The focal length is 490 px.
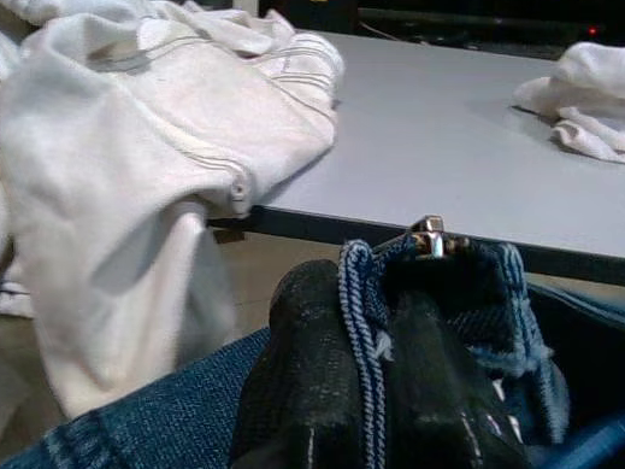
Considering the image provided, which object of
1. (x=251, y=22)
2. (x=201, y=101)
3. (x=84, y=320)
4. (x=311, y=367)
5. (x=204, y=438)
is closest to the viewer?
(x=311, y=367)

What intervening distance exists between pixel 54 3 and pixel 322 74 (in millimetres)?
201

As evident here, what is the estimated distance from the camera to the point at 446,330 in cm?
7.0

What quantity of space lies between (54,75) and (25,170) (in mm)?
43

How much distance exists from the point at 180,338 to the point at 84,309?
40 mm

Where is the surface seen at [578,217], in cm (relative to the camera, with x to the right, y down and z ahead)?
(16.0, -1.0, 29.3)

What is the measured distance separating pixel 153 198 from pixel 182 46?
0.565ft

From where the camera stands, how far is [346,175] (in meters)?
0.31

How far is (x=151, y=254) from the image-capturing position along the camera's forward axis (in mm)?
203

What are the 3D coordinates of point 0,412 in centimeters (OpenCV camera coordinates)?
(-22.7, 13.0, 34.9)

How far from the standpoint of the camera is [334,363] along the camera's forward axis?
0.201ft

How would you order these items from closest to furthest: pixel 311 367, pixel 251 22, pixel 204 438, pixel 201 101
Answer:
pixel 311 367 < pixel 204 438 < pixel 201 101 < pixel 251 22

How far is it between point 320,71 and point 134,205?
242mm

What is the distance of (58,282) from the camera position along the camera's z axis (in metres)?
0.20

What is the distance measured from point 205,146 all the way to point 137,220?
2.32 inches

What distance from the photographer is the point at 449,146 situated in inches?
14.98

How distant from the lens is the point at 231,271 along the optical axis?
0.902ft

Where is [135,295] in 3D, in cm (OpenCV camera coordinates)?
(-7.4, 2.6, 20.2)

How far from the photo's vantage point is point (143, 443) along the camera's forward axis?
3.84 inches

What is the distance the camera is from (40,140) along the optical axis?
20.3 centimetres

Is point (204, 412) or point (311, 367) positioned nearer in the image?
point (311, 367)

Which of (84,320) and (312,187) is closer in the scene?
(84,320)

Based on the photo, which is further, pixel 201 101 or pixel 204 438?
pixel 201 101
